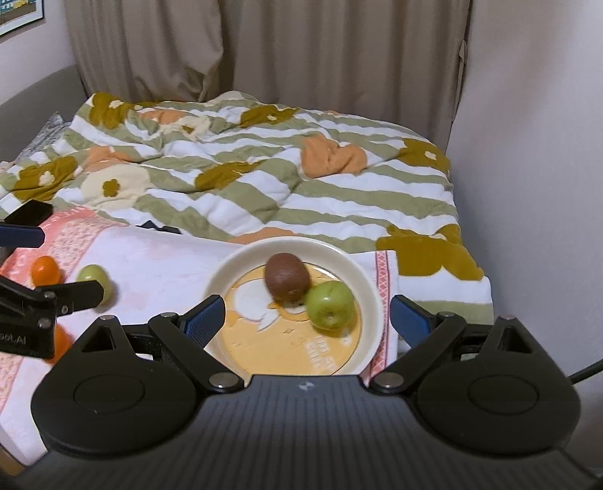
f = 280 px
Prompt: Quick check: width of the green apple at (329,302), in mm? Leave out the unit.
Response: 50

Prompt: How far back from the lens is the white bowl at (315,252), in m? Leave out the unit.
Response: 0.357

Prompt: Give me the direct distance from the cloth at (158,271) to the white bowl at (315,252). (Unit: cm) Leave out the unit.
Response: 21.8

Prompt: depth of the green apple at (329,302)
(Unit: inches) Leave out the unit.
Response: 10.9

